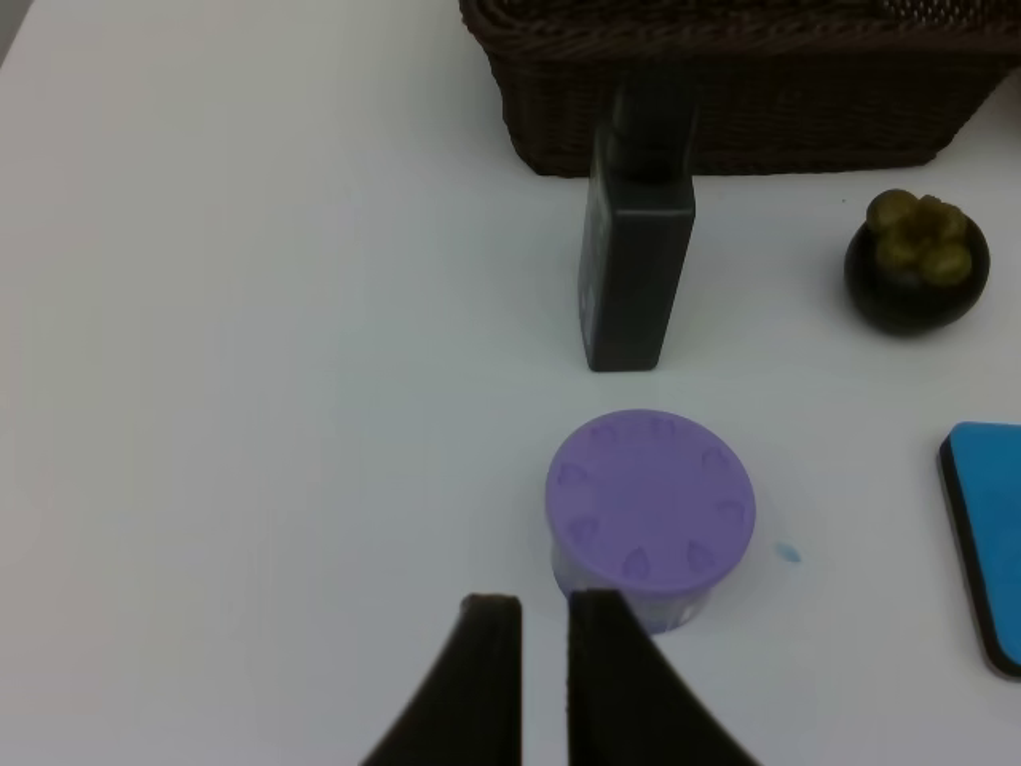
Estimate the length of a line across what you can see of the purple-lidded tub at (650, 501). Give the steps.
True size ≈ 7.4 cm
Edges: (549, 472), (740, 557)
Size in pixels = √((740 − 549)² + (557 − 472)²) = 209 px
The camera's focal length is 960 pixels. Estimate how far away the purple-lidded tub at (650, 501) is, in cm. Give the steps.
Distance from the camera = focal length × true size / size in pixels = 960 × 7.4 / 209 = 34.0 cm
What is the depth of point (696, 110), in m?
0.359
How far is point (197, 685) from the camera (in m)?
0.359
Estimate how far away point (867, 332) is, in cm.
46.9
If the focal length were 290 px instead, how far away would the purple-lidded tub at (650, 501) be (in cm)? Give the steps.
Distance from the camera = focal length × true size / size in pixels = 290 × 7.4 / 209 = 10.3 cm
